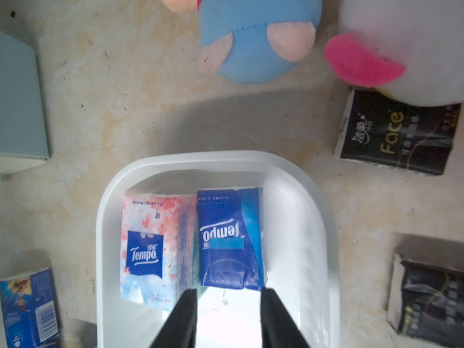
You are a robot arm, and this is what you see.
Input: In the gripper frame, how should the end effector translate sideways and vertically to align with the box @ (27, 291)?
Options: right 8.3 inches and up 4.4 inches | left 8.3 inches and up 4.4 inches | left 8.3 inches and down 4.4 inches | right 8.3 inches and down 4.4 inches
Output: left 8.3 inches and down 4.4 inches
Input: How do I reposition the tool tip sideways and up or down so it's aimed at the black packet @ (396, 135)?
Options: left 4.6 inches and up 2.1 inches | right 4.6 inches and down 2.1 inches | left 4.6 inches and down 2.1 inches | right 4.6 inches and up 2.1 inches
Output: right 4.6 inches and up 2.1 inches
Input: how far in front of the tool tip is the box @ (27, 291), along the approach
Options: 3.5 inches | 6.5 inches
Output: 3.5 inches
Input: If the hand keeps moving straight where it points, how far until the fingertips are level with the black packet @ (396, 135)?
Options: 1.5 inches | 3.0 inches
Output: 3.0 inches
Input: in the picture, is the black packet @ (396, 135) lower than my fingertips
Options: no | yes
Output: no
